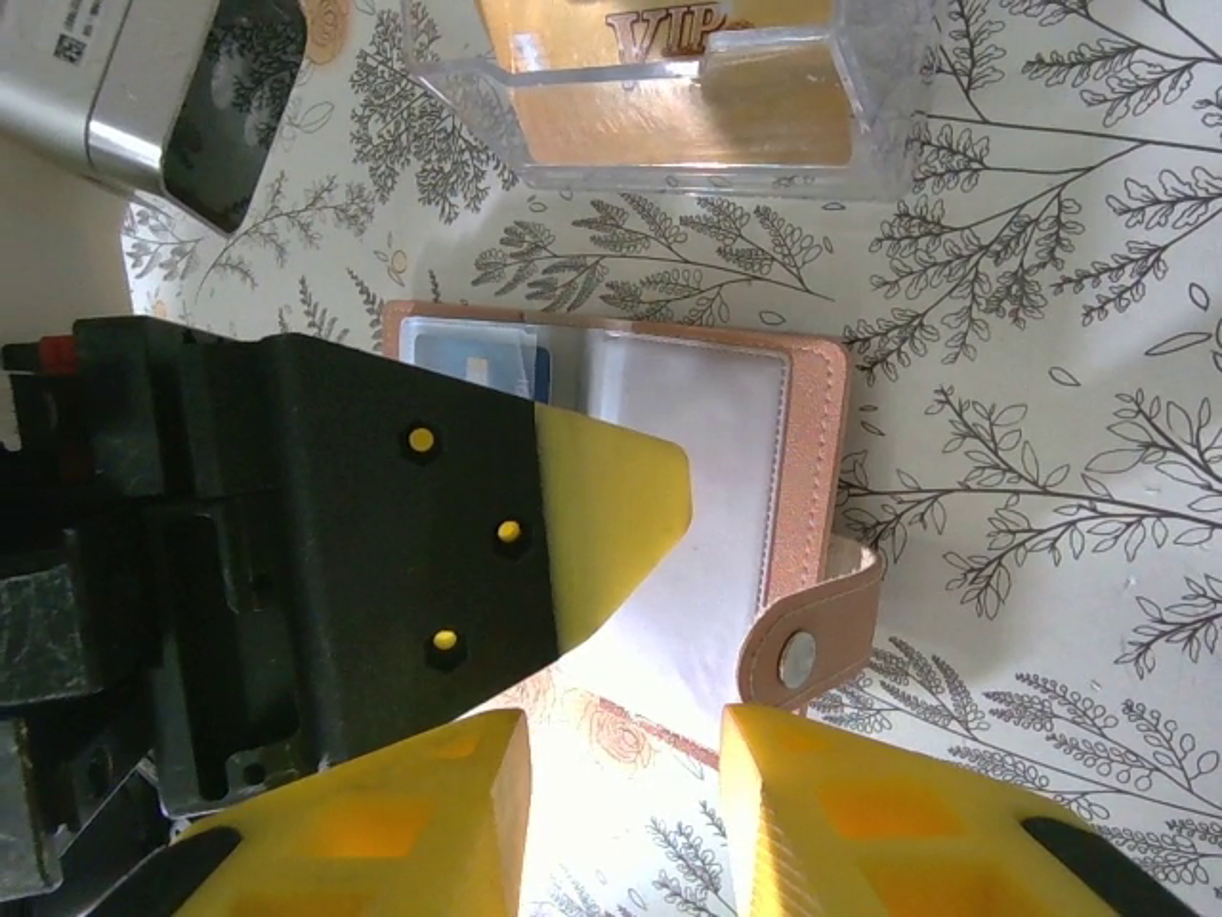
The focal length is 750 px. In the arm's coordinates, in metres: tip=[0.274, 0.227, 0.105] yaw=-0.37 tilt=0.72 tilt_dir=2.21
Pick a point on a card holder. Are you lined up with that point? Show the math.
Card holder: pixel (783, 635)
Spot straight below the gripper: (743, 665)
Gap right in the picture ≈ 0.004 m
Gap up in the picture ≈ 0.004 m
Picture right, in the arm's axes = (cos(yaw), sin(yaw)) = (cos(-0.37), sin(-0.37)) = (0.932, -0.362)
Picture up, in the arm's axes = (-sin(yaw), cos(yaw)) = (0.362, 0.932)
Move = gap right × picture right + gap up × picture up = 0.004 × (0.932, -0.362) + 0.004 × (0.362, 0.932) = (0.005, 0.002) m
New position = tip + move = (0.274, 0.227) + (0.005, 0.002) = (0.279, 0.229) m
Distance to move = √(0.005² + 0.002²) = 0.005 m
Lined up (within 0.02 m)? 0.005 < 0.02, so yes
